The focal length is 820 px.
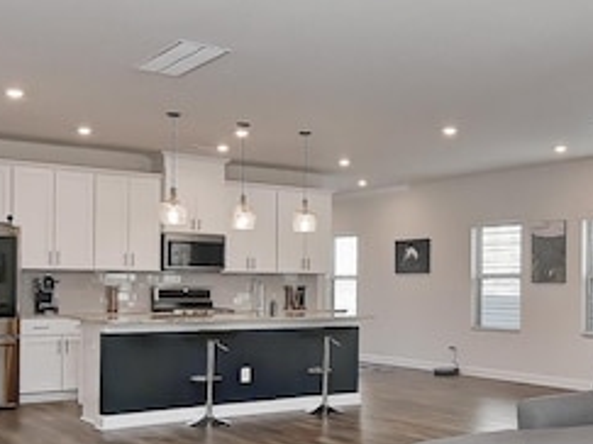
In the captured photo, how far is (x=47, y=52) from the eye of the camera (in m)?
5.47

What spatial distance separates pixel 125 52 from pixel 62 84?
1089 millimetres

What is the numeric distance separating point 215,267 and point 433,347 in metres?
3.48

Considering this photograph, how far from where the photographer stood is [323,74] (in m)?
5.83

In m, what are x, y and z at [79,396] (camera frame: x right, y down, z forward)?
(-2.00, 1.64, 7.80)

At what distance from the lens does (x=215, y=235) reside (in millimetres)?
9356

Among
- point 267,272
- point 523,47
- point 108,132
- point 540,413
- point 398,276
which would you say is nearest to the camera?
point 540,413

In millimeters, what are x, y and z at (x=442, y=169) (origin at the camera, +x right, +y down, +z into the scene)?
(1852, -643, 10250)

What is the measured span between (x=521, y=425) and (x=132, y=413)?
360cm

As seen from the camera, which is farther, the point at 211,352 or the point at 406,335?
the point at 406,335

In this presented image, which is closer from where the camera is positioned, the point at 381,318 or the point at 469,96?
the point at 469,96

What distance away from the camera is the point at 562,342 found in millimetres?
9269

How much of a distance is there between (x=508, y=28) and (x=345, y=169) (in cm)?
579

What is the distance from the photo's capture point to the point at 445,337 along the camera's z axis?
1085 cm

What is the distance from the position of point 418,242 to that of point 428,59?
6192 mm

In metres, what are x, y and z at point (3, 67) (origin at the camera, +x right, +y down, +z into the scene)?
(-1.94, -1.02, 5.86)

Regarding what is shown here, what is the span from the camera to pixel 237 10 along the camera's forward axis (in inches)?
181

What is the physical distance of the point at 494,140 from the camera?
8124mm

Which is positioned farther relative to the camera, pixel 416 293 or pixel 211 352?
pixel 416 293

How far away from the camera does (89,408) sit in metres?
6.88

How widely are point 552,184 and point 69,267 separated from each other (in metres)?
5.48

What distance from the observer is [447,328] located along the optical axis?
35.5ft

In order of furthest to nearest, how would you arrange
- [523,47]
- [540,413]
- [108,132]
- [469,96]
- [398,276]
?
1. [398,276]
2. [108,132]
3. [469,96]
4. [523,47]
5. [540,413]
